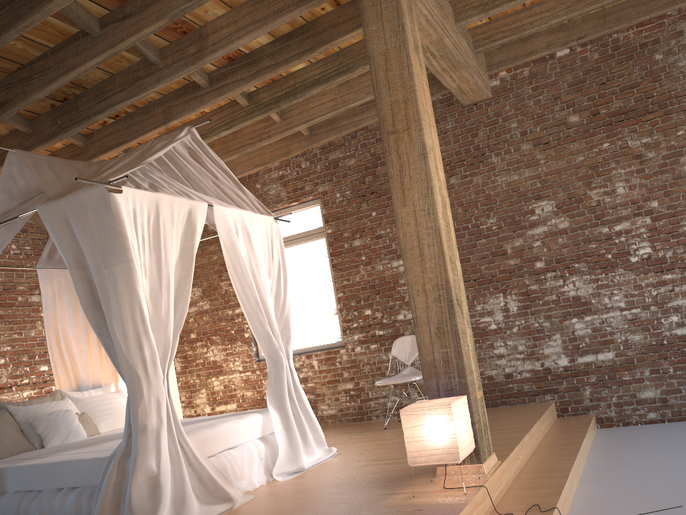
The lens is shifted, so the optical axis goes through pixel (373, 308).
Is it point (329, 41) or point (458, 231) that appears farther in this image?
point (458, 231)

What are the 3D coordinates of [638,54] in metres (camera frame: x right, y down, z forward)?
(2.46, -2.36, 5.50)

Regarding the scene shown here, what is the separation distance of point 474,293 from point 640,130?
7.14 ft

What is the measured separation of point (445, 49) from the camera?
15.7 ft

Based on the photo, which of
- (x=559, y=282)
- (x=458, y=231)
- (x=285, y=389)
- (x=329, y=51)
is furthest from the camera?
(x=458, y=231)

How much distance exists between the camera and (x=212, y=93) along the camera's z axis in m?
5.31

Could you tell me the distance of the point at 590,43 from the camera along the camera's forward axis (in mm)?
5673

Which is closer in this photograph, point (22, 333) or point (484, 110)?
point (484, 110)

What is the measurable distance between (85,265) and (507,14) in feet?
13.7

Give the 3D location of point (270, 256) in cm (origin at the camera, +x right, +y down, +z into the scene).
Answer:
(-86, -44, 495)

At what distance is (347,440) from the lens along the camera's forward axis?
5708mm

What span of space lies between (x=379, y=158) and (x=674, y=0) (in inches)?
123

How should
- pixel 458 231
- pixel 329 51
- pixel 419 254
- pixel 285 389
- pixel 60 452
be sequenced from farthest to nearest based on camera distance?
pixel 458 231 → pixel 329 51 → pixel 285 389 → pixel 60 452 → pixel 419 254

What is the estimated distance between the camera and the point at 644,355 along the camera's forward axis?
18.2ft

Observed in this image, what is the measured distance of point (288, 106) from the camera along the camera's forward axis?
5.75 meters

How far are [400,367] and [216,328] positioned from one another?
267 cm

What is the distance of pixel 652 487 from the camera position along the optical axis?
3.74 m

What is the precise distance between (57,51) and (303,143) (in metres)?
2.96

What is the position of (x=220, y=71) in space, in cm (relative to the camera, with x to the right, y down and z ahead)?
(-136, -211, 527)

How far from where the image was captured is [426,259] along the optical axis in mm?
3642

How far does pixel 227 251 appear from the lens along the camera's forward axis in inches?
176

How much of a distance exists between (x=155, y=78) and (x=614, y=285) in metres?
4.49

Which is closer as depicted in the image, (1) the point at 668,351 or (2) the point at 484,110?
(1) the point at 668,351
